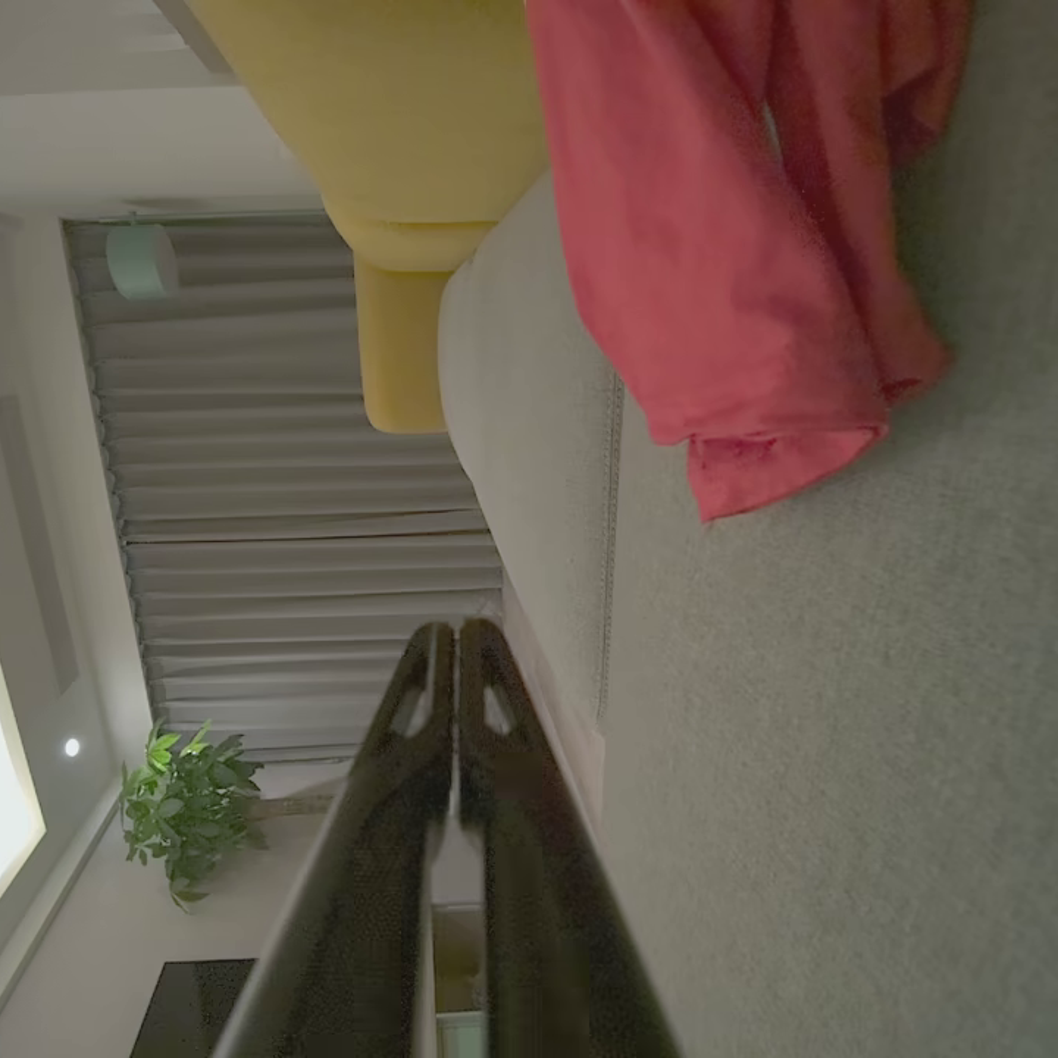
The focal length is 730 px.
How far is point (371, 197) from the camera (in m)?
1.17
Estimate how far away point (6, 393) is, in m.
3.22
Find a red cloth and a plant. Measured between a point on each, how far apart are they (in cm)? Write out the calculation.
Red cloth: pixel (751, 313), depth ≈ 15.1 cm
Plant: pixel (190, 791), depth ≈ 332.1 cm
Offset across the image ≈ 159.9 cm
Depth offset = 332.1 - 15.1 = 317.0 cm
Straight-line distance = √(offset across the image² + depth offset²) = √(159.9² + 317.0²) = 355.0 cm
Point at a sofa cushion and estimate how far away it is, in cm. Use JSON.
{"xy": [529, 384], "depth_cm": 72.6}
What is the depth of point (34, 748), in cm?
337.2
